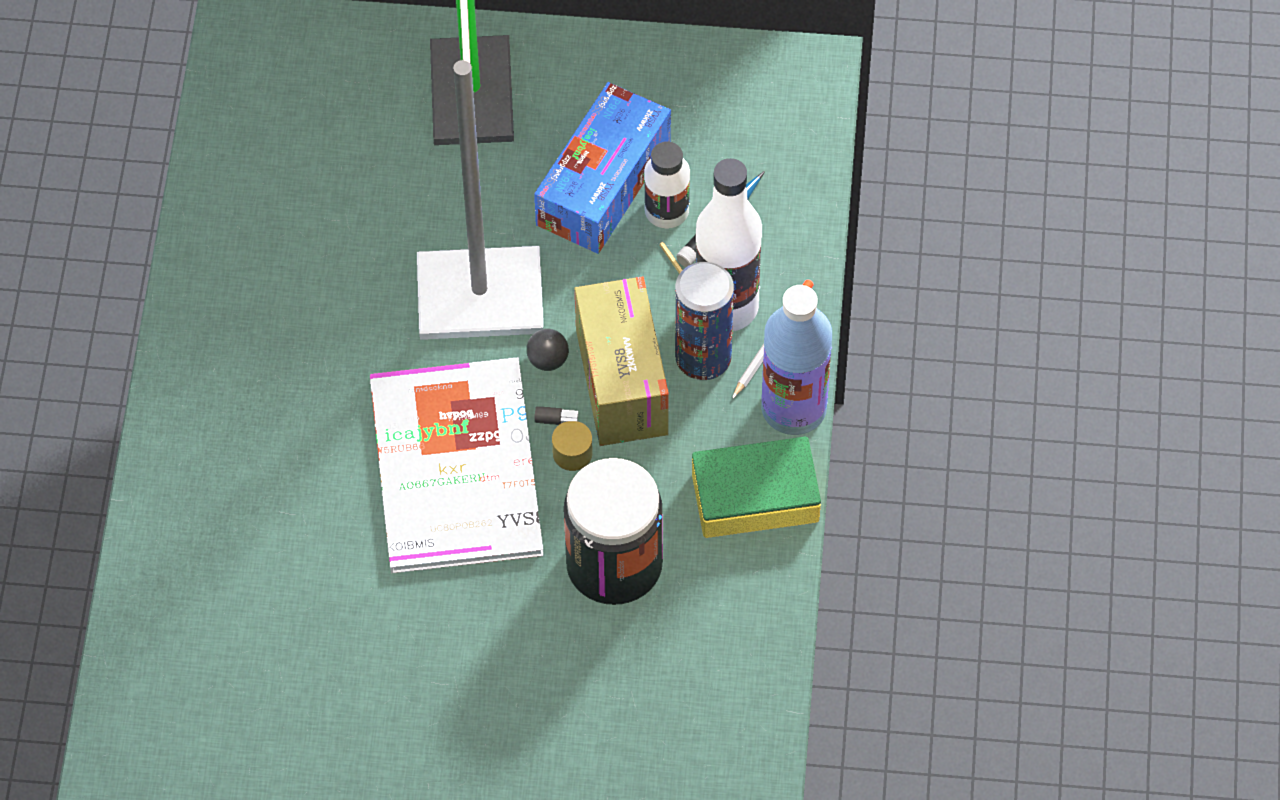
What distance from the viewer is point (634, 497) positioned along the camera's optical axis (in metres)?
3.564

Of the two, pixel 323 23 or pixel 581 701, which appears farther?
pixel 323 23

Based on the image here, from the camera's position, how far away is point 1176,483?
4.776m

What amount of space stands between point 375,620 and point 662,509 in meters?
0.288

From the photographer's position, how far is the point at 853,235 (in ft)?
14.759

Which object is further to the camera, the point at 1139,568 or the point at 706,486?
the point at 1139,568

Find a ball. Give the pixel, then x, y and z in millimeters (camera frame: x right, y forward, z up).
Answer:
(547, 349), at (-86, 3747, 47)

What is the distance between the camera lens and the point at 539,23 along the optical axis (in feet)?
13.039

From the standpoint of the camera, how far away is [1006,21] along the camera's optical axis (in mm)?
5106

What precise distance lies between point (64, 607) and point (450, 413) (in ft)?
3.628

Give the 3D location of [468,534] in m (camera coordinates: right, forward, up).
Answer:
(-0.157, 3.679, -0.123)

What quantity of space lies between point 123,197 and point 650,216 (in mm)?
1308

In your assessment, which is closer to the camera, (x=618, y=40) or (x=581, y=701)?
(x=581, y=701)

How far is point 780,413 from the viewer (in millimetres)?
3714

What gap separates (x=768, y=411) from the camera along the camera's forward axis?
3.730m

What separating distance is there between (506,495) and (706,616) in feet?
0.716

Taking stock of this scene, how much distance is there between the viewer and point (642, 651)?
3.634 meters

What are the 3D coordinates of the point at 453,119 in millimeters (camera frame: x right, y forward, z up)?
(-181, 3901, 272)
